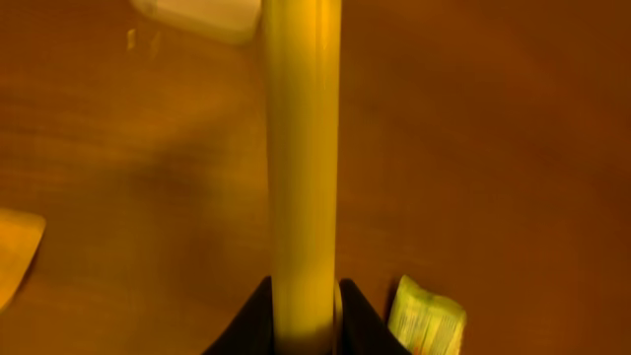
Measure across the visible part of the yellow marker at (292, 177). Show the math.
Actual span ≈ 1.4 cm
Endpoints: (269, 177), (335, 177)
Apparent span = 335 - 269 = 66 px
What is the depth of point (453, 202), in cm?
34.1
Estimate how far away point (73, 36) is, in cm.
22.3
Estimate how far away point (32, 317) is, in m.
0.21
